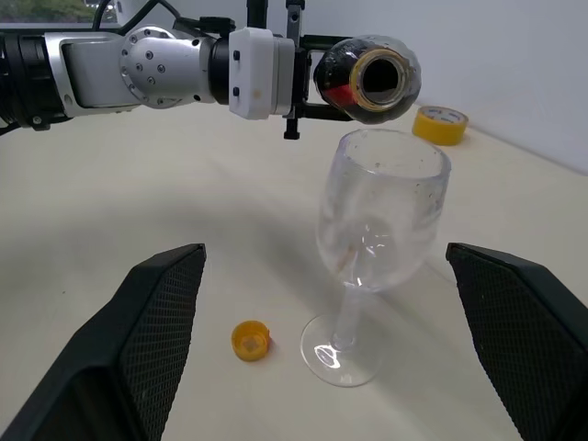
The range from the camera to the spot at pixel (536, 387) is 0.067 m.
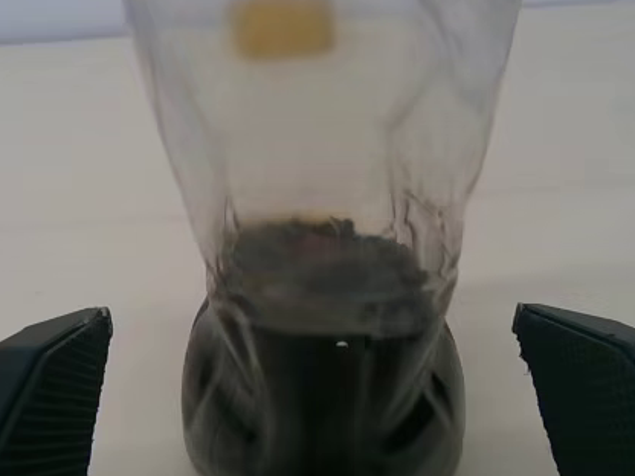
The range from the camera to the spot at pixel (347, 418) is 0.093 m.
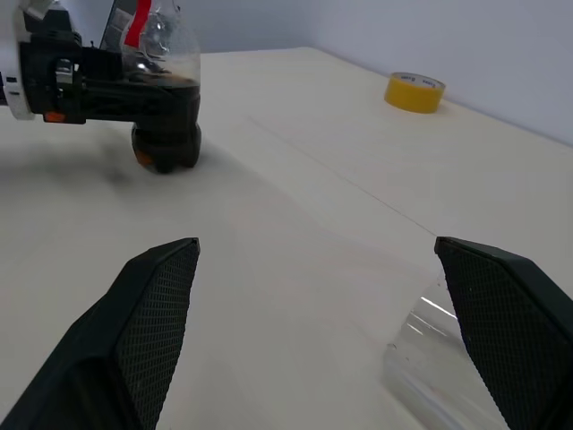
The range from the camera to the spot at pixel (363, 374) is 0.188 m.
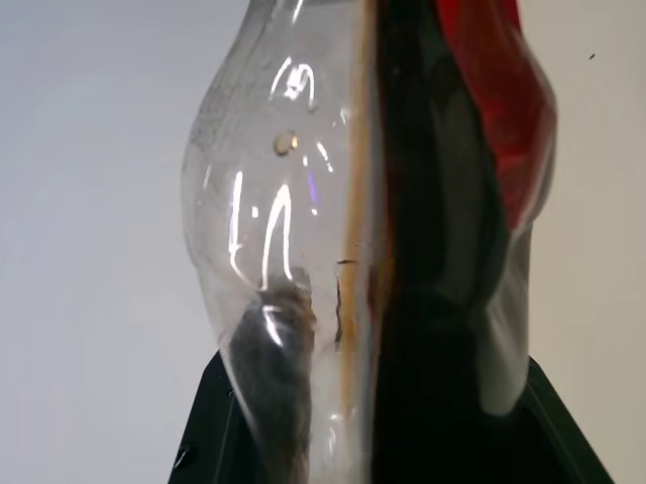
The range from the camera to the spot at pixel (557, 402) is 0.076 m.
